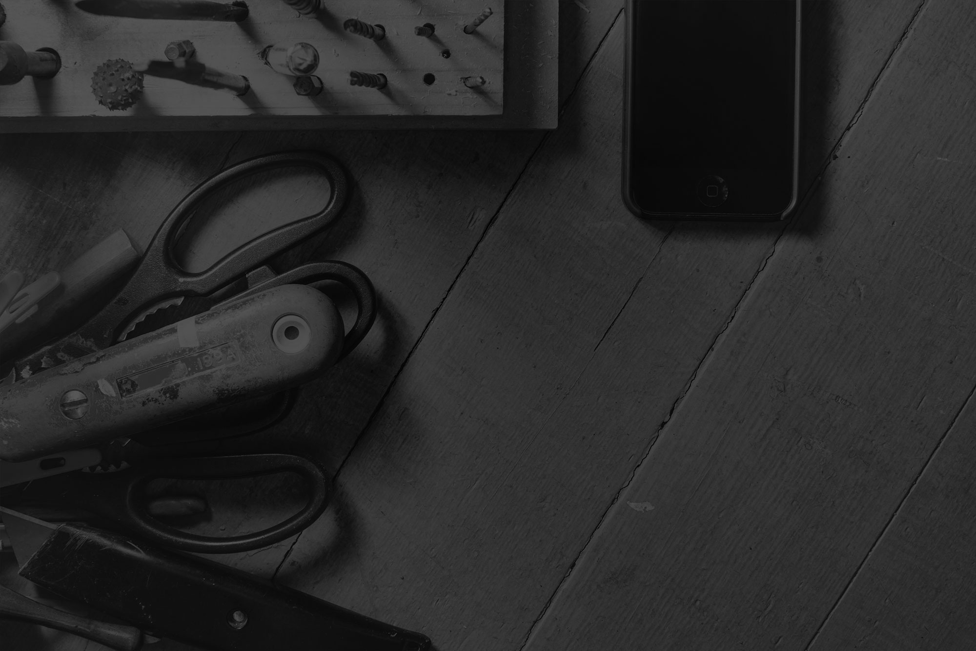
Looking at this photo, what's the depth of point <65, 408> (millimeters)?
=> That's 355 mm.
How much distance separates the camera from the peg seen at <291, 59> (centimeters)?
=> Somewhere near 32.9 cm.
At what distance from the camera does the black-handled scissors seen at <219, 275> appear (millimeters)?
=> I'd estimate 374 mm.
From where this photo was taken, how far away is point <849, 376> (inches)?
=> Around 15.5 in.
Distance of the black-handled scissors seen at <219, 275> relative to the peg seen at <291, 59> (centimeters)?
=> About 8.6 cm apart.
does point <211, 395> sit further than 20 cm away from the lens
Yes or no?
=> Yes.
